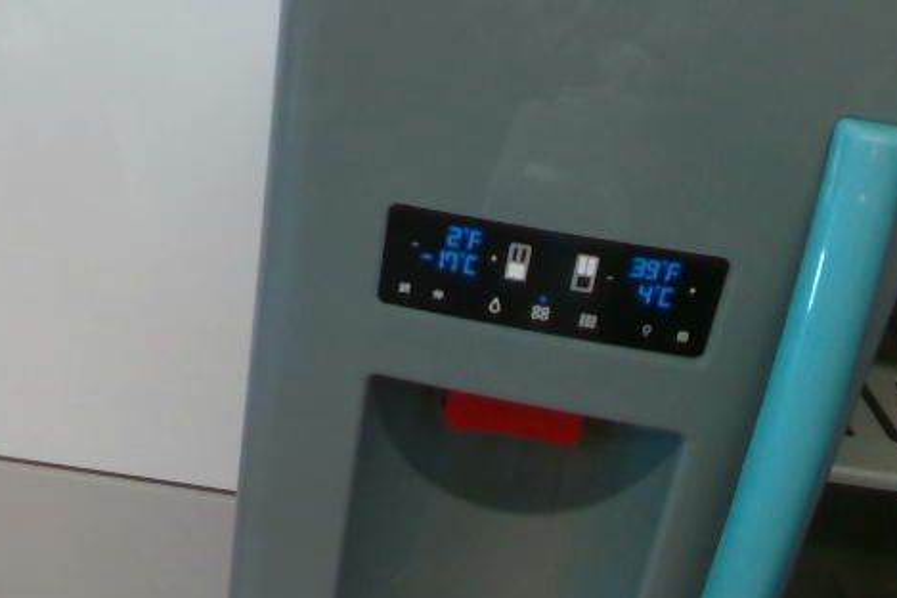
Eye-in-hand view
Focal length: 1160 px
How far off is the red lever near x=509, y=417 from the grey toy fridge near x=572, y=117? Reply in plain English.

The distance separating the grey toy fridge and the red lever is roughly 8.9 centimeters.

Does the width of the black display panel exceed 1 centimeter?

yes

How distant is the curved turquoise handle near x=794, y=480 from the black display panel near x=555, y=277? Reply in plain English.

The distance from the black display panel to the curved turquoise handle is 7.7 centimeters.

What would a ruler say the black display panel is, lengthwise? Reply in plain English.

Measured along its longest side, the black display panel is about 8.2 centimeters.

